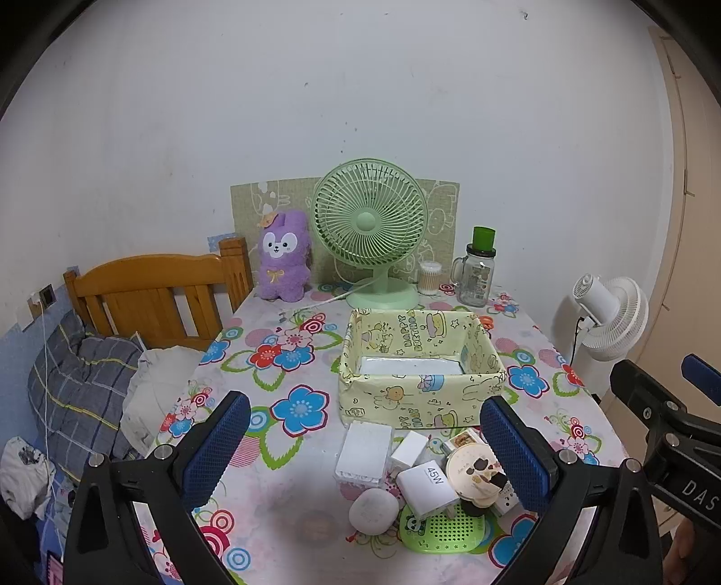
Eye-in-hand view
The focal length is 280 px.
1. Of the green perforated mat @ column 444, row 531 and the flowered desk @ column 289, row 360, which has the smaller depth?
That's the green perforated mat.
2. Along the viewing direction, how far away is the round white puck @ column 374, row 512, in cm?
22.7 cm.
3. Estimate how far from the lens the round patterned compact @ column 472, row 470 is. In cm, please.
Approximately 25.2 cm.
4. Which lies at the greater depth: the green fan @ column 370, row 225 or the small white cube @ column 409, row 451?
The green fan is farther.
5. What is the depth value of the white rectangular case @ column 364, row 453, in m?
The camera is 0.282 m from the white rectangular case @ column 364, row 453.
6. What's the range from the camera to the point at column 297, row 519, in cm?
Maybe 23.1 cm.
